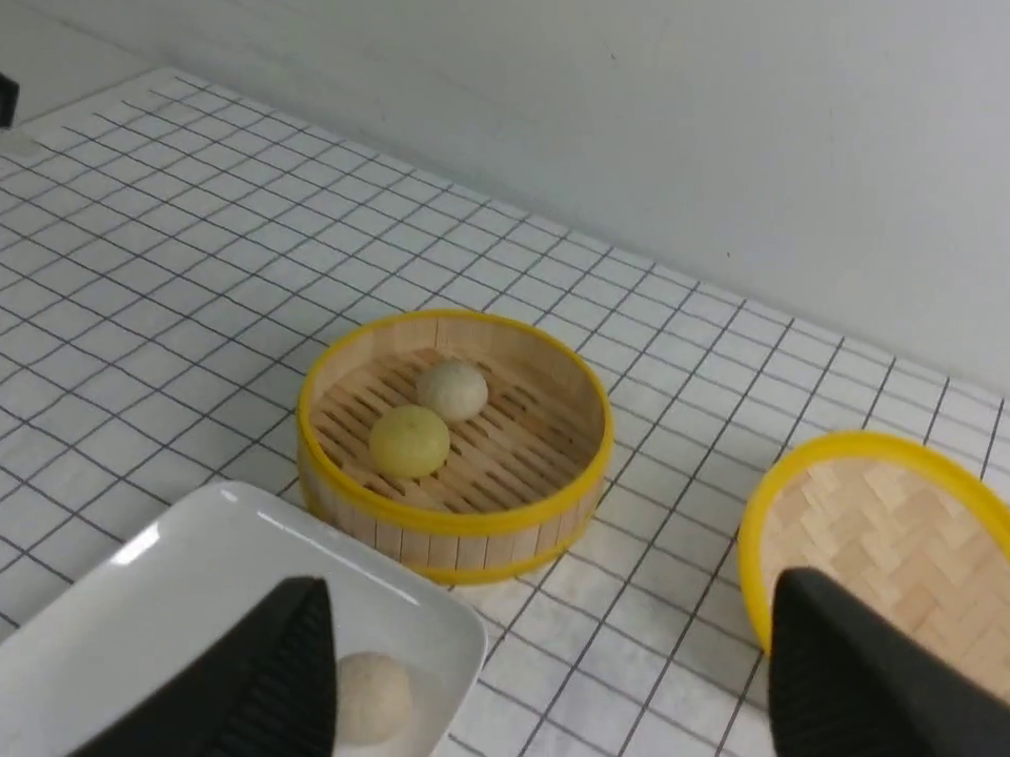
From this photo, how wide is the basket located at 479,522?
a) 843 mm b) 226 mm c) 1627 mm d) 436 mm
b
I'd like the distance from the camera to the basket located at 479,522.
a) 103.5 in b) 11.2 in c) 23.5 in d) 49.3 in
c
